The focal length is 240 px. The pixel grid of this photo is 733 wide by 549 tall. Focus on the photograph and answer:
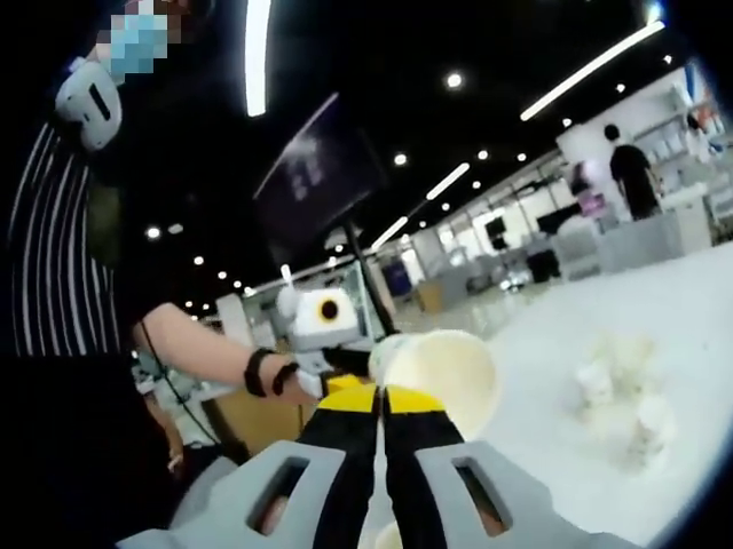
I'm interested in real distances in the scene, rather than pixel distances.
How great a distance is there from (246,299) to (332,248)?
276.4 centimetres

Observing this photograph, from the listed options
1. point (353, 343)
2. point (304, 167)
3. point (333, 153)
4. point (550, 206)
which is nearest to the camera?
point (353, 343)

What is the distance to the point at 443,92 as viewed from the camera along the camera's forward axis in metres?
2.24

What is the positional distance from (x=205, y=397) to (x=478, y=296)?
568.2cm

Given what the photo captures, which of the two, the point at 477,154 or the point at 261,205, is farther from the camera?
the point at 477,154

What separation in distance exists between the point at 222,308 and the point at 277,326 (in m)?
1.63

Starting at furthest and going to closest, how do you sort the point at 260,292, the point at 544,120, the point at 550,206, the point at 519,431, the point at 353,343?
the point at 260,292 > the point at 550,206 > the point at 544,120 > the point at 519,431 > the point at 353,343

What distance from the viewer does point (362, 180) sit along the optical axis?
592mm

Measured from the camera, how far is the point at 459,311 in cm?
501.4

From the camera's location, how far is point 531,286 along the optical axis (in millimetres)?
4328

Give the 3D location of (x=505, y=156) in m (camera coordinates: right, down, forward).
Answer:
(2.677, -2.609, 4.199)

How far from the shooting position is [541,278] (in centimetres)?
397.2

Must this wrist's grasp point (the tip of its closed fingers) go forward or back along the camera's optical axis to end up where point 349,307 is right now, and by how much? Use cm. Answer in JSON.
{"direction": "forward", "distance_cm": 14.4}

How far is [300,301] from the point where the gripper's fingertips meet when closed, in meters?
0.15

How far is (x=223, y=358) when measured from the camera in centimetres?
29.7

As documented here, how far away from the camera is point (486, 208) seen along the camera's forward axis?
5590mm

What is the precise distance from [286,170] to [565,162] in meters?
5.91

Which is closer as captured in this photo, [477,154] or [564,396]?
[564,396]

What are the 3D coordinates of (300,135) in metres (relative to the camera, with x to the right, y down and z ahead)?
(-0.261, -0.474, 0.675)

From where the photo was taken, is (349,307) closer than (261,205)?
Yes

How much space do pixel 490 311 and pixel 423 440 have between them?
4.54 metres

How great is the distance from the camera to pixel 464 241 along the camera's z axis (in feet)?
19.01

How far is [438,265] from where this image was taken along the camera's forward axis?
5.98 meters

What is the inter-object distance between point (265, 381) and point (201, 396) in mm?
1969

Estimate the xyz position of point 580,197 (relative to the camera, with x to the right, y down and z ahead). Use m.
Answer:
(2.319, -0.944, 1.985)

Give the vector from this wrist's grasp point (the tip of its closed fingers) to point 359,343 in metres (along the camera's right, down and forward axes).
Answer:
(-0.035, 0.019, 0.145)

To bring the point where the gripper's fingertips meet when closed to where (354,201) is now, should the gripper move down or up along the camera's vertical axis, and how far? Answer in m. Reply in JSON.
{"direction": "up", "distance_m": 0.259}
